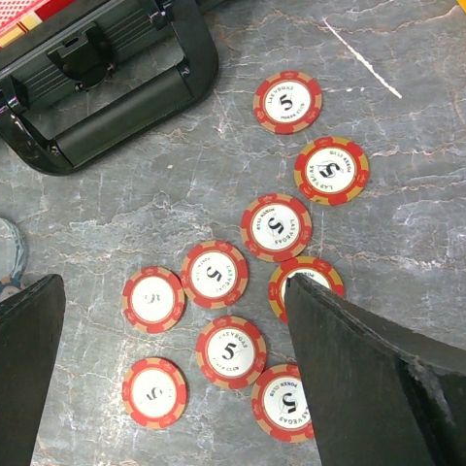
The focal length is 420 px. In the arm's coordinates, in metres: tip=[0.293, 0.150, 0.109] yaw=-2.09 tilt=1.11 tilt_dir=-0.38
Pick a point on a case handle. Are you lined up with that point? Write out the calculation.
Case handle: pixel (179, 87)
Spot straight below the gripper: (222, 296)
Gap right in the picture ≈ -0.018 m
Gap up in the picture ≈ 0.123 m
Picture right, in the arm's axes = (cos(yaw), sin(yaw)) = (cos(-2.09), sin(-2.09)) = (-0.496, -0.868)
Picture up, in the arm's axes = (-sin(yaw), cos(yaw)) = (0.868, -0.496)
Move = gap right × picture right + gap up × picture up = -0.018 × (-0.496, -0.868) + 0.123 × (0.868, -0.496) = (0.116, -0.045) m
Goal = tip + move = (0.293, 0.150) + (0.116, -0.045) = (0.409, 0.105) m
Distance to move = √(0.116² + (-0.045)²) = 0.124 m
Lined up (within 0.02 m)? 0.124 ≥ 0.02, so no
